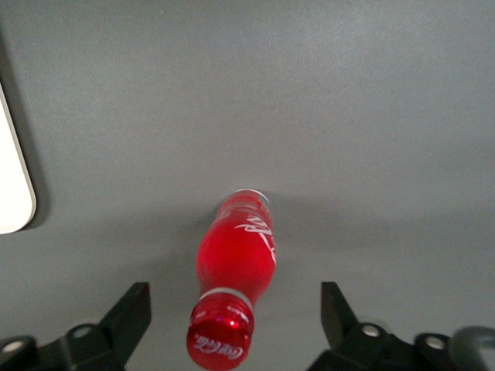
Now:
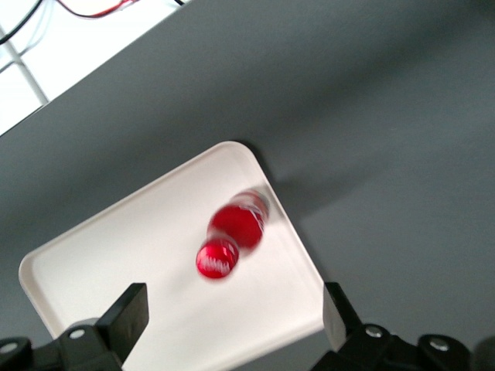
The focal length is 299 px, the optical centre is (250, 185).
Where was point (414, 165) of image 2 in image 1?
[168, 65]
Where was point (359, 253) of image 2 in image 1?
[77, 154]
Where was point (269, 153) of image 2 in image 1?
out of view
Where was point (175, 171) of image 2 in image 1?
out of view
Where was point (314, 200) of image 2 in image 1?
[35, 67]
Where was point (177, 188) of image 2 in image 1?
out of view
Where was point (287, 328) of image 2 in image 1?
out of view
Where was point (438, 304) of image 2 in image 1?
[157, 246]
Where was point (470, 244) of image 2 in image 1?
[209, 186]
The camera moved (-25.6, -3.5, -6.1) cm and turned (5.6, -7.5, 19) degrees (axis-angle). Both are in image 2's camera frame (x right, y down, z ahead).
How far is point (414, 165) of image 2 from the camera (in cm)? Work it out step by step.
Same point in image 1: (168, 65)
Lens distortion: small
Corrected for the turn = (168, 65) rotated by (-5.6, 7.5, -19) degrees = (182, 125)
Disparity in x = 182 - 414 = -232 px
Pixels from centre = 182 - 250 = -68 px
Depth = (focal length × move right - pixels from centre × move ahead) / disparity = (299 × (-25.6) - (-68) × (-6.1)) / (-232) = (-7654.4 - 414.8) / (-232) = -8069.2 / (-232) = 34.8 cm
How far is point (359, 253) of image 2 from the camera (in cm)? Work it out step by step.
Same point in image 1: (77, 154)
Lens distortion: small
Corrected for the turn = (77, 154) rotated by (-5.6, 7.5, -19) degrees = (129, 232)
Disparity in x = 129 - 359 = -230 px
Pixels from centre = 129 - 250 = -121 px
Depth = (focal length × move right - pixels from centre × move ahead) / disparity = (299 × (-25.6) - (-121) × (-6.1)) / (-230) = (-7654.4 - 738.1) / (-230) = -8392.5 / (-230) = 36.5 cm
